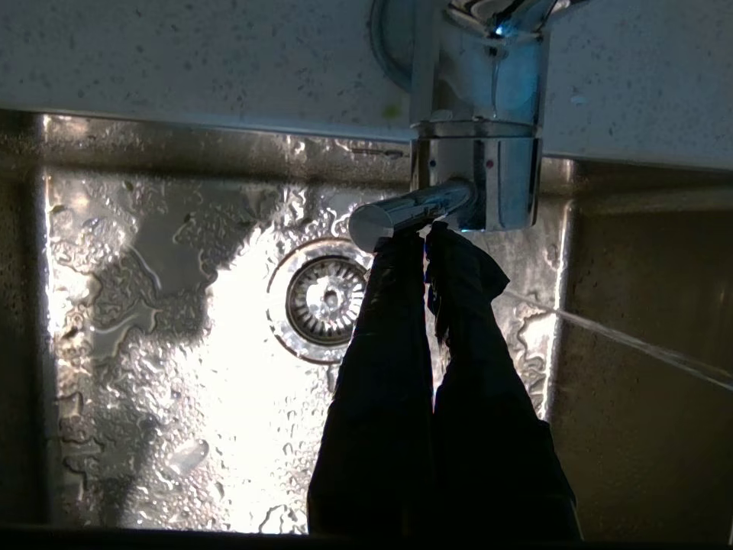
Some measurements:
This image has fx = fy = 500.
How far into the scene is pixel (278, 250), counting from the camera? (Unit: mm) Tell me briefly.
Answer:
The camera's distance to pixel (278, 250) comes out to 425 millimeters.
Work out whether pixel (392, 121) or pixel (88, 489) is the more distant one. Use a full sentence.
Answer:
Seen from the camera, of pixel (392, 121) and pixel (88, 489) the further one is pixel (88, 489).
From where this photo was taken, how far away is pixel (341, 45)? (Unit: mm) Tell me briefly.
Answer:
The camera is separated from pixel (341, 45) by 201 millimeters.
